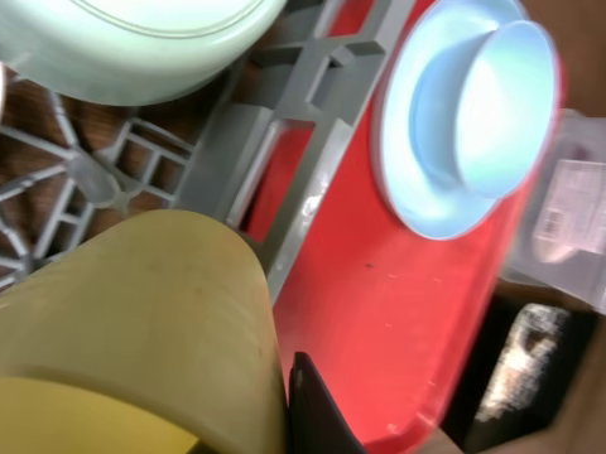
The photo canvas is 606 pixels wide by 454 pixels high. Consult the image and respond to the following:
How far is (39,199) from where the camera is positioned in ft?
0.580

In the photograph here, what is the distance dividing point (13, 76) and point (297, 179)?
116 mm

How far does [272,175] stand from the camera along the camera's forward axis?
6.98 inches

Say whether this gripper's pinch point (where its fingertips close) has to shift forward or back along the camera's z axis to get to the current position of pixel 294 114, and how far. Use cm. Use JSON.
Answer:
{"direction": "forward", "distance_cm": 6.7}

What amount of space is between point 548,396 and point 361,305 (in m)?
0.460

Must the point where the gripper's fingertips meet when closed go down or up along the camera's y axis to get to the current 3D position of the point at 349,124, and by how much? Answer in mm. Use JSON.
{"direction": "up", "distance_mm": 70}

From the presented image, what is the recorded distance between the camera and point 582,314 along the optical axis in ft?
1.973

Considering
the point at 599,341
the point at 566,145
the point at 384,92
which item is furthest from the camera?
the point at 599,341

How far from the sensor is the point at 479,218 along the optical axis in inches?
13.95

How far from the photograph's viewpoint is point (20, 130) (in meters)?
0.166

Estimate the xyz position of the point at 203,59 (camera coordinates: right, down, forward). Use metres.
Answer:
(-0.029, -0.049, 0.118)

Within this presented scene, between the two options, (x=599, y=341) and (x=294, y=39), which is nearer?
(x=294, y=39)

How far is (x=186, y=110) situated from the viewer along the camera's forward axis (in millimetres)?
204

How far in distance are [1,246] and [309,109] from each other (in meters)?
0.147

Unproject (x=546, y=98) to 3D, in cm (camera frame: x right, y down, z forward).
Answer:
(18.2, -9.6, 31.4)

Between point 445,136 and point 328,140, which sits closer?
point 328,140

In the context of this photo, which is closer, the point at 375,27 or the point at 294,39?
the point at 375,27

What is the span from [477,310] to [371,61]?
0.348 meters

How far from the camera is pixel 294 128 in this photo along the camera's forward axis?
168 mm

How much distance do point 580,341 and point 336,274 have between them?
490mm

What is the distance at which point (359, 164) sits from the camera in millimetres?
290

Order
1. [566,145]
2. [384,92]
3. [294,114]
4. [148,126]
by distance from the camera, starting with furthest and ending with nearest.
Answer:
[566,145]
[384,92]
[148,126]
[294,114]

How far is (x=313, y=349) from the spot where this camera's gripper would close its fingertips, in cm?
22.8

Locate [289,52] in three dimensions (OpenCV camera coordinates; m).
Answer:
(-0.006, -0.077, 0.180)

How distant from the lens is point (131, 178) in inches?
7.83

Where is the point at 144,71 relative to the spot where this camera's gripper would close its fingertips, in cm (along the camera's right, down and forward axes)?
(-4.0, -7.8, 1.9)

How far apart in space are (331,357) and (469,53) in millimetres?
239
